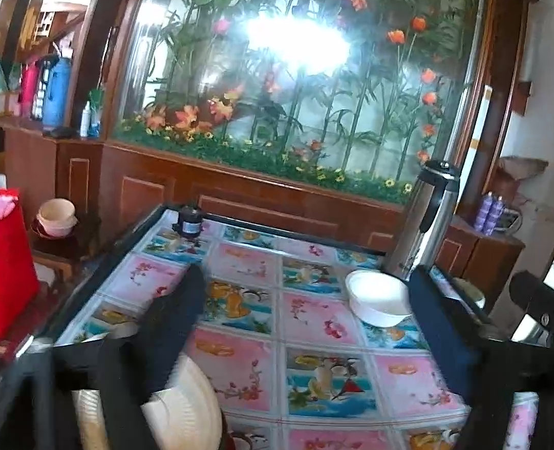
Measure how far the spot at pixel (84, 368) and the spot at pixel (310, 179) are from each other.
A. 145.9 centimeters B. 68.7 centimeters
A. 145.9 centimeters
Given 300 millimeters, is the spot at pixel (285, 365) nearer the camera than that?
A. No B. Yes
A. No
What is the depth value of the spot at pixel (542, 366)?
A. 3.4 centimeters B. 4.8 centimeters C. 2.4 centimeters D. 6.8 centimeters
D. 6.8 centimeters
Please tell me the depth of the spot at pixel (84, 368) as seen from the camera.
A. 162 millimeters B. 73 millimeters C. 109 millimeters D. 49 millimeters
B. 73 millimeters
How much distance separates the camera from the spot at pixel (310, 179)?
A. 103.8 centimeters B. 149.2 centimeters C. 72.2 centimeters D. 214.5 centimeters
B. 149.2 centimeters
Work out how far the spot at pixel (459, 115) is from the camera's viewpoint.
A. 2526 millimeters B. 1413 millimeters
B. 1413 millimeters
